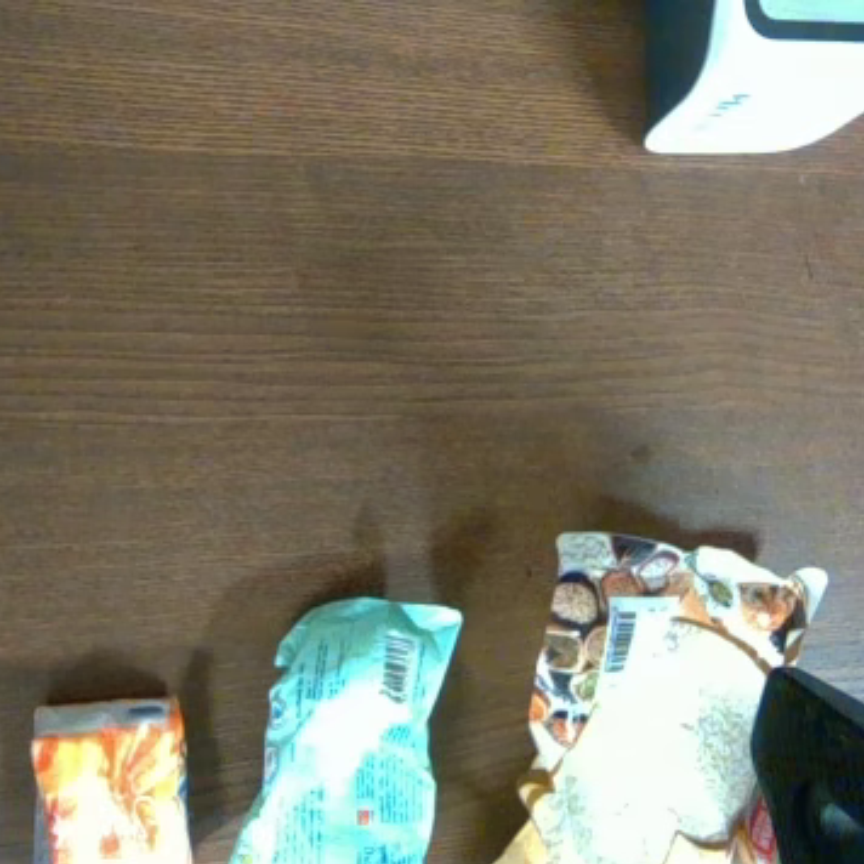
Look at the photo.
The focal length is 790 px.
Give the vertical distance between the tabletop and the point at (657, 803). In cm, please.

It's 3.0 cm up.

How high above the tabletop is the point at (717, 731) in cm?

It's 2.9 cm up.

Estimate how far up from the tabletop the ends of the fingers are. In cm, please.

The tips are 22.2 cm up.

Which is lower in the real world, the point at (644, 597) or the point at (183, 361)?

The point at (183, 361) is lower.

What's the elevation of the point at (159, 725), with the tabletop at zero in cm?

Its height is 2.3 cm.

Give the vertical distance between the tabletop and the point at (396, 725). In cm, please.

It's 3.5 cm up.

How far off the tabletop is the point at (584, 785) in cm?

Its height is 2.6 cm.

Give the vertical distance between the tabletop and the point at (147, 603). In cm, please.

It's 0.0 cm up.

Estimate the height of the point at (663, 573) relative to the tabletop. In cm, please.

It's 3.7 cm up.

